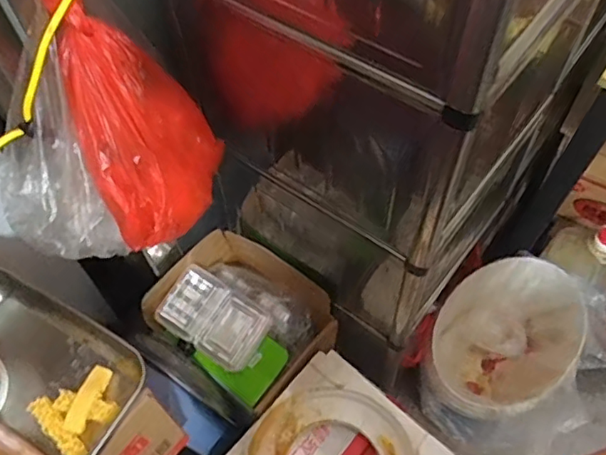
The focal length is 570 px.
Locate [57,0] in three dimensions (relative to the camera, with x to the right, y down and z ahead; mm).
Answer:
(-244, -225, 562)

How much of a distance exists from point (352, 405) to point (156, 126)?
0.622m

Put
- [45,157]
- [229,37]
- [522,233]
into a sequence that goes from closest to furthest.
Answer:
[45,157] < [229,37] < [522,233]

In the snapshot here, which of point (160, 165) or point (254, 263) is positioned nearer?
point (160, 165)

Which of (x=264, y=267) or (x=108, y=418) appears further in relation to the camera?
(x=264, y=267)

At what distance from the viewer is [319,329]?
1088 millimetres

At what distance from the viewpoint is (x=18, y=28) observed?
57.8 centimetres

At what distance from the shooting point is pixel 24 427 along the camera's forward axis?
608mm

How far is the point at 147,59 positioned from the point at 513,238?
1.156 metres

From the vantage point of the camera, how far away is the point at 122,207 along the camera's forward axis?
63.4cm

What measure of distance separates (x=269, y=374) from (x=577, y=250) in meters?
0.715

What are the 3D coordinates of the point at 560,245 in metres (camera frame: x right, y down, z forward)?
(0.560, 0.040, 1.230)

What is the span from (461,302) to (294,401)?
53.2 centimetres

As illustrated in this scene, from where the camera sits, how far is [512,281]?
126.6 cm

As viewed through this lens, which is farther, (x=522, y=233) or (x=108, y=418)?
(x=522, y=233)

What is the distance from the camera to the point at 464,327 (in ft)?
4.564

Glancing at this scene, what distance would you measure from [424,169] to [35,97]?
44.3 cm

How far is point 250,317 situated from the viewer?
0.987 metres

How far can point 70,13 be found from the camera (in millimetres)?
577

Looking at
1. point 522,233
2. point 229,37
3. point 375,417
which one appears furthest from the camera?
point 522,233

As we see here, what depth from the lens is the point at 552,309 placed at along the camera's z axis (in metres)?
1.273

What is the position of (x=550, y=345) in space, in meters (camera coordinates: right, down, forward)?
(0.518, 0.248, 1.188)

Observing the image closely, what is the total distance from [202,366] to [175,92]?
0.520 m
